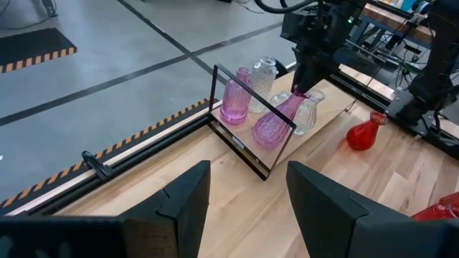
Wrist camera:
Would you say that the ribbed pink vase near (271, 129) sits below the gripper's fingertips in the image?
No

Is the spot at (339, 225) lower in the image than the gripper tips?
Yes

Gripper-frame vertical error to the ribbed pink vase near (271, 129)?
Down 10.4 cm

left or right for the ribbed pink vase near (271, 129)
Right

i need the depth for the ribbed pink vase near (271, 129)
Approximately 47.6 cm

